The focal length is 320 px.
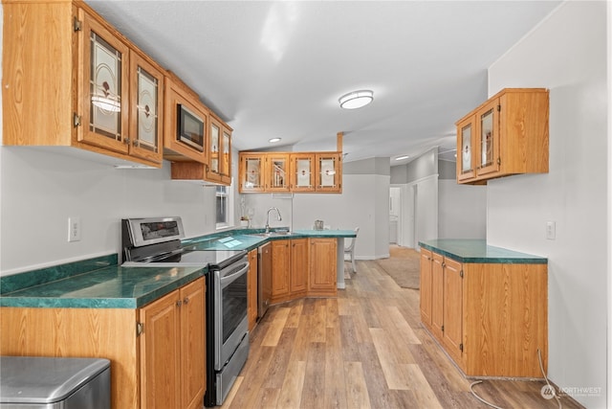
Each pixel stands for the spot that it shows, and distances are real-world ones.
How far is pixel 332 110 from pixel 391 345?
265 centimetres

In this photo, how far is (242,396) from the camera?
7.13 feet

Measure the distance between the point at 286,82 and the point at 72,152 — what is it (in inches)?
71.1

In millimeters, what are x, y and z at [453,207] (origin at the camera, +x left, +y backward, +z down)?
(-3765, -8180, 73)

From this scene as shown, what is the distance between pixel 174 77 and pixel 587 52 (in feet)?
9.13

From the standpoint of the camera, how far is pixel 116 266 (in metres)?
2.07

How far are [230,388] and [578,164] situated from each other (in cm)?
279

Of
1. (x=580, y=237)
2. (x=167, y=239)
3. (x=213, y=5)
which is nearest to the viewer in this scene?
(x=213, y=5)

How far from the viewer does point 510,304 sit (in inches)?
93.0

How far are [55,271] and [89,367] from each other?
2.21 feet

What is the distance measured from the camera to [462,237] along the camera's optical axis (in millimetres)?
8234

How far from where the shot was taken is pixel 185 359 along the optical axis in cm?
174

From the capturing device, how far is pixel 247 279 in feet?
9.54

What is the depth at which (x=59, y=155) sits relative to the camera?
167 cm

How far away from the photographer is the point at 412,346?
2965 millimetres

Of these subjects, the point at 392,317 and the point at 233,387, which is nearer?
the point at 233,387

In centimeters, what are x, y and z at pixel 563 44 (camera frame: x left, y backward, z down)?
(-181, -225, -112)

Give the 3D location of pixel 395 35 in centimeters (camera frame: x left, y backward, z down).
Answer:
(-65, -235, -123)

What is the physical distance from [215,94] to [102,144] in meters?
1.50

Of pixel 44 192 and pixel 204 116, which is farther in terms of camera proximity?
pixel 204 116

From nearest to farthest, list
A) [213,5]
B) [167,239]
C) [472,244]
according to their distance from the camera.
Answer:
[213,5] → [167,239] → [472,244]

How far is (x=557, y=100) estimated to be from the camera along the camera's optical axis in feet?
7.61

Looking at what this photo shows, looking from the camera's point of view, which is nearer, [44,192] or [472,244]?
[44,192]
